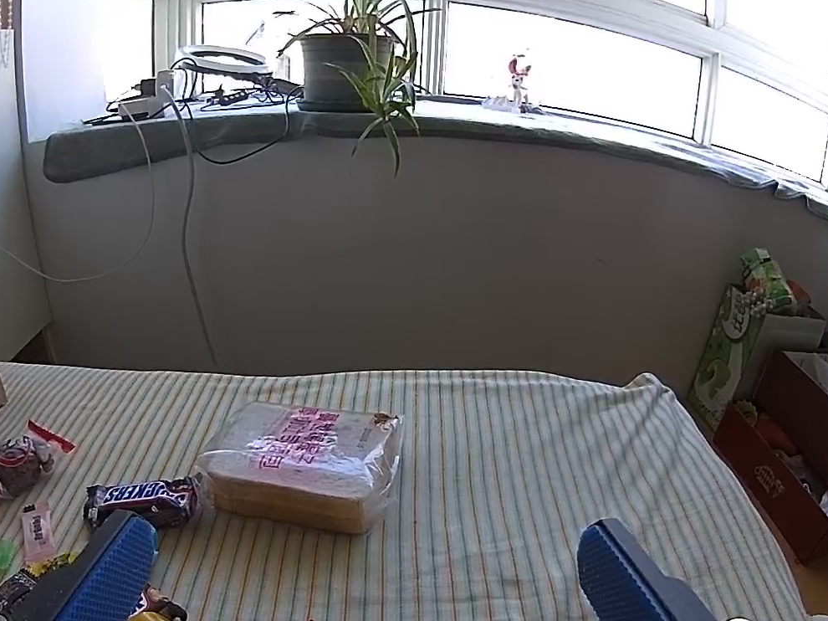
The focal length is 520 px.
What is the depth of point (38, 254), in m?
0.72
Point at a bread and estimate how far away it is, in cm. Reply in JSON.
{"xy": [295, 465], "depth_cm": 27.1}
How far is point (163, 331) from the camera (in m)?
0.78
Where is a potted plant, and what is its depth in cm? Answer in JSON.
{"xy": [337, 50], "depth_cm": 59.4}
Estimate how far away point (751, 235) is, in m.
0.66
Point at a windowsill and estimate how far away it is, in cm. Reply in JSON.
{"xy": [99, 148], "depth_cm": 63.5}
